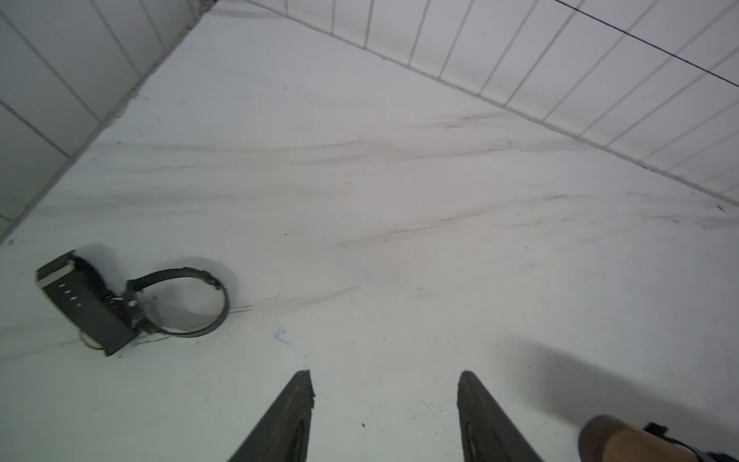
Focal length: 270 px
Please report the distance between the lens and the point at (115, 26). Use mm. 328 millimetres
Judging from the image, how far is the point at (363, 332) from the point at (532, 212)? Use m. 0.305 metres
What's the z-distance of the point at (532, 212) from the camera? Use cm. 39.7 centimetres
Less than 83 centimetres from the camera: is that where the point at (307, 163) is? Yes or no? Yes
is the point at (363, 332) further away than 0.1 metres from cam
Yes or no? Yes
